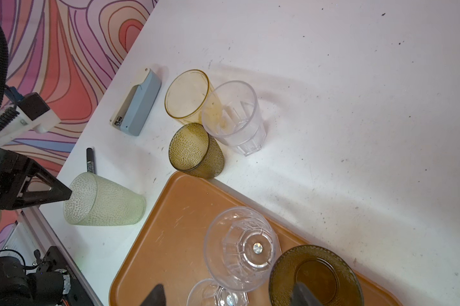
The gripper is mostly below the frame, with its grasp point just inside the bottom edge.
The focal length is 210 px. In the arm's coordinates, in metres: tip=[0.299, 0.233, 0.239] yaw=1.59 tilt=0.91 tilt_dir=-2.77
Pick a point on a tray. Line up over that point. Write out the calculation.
Tray: at (164, 259)
Spot straight below the gripper: (276, 277)
Error right in the image ≈ -0.210 m
Error up in the image ≈ 0.018 m
Image right, in the arm's axes = (cos(yaw), sin(yaw)) = (cos(1.59), sin(1.59)) = (-0.019, 1.000)
Image up, in the arm's axes = (-sin(yaw), cos(yaw)) = (-1.000, -0.019)
Move = error right × image right + error up × image up = -0.210 × (-0.019, 1.000) + 0.018 × (-1.000, -0.019) = (-0.014, -0.210) m
Goal = tip + move = (0.299, 0.233) + (-0.014, -0.210) = (0.285, 0.023) m
Length of the move = √((-0.014)² + (-0.210)²) = 0.210 m
Lined up before the move (within 0.02 m)? 0.210 ≥ 0.02, so no
